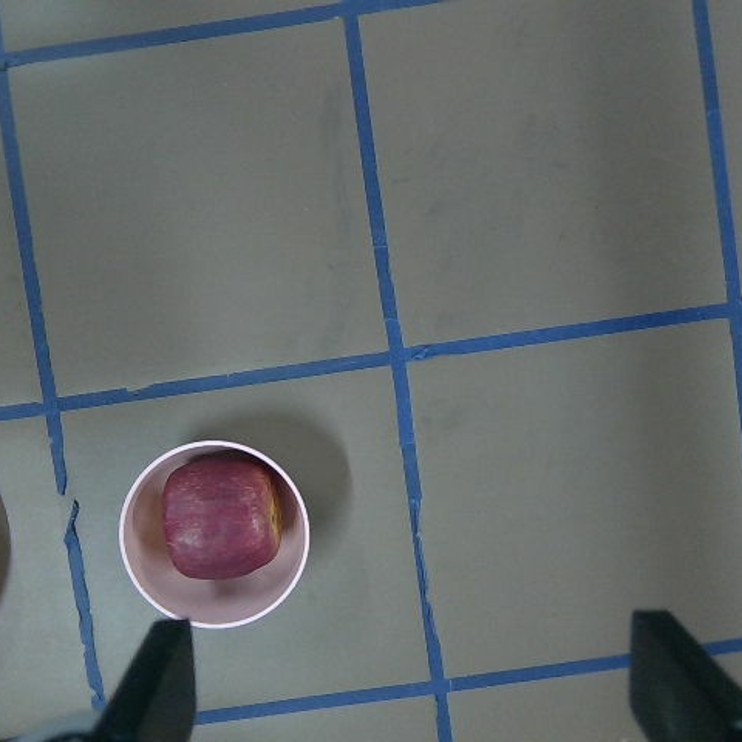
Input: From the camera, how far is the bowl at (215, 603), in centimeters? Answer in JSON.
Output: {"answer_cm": 48.6}
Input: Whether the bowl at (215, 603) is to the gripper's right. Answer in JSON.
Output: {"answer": false}
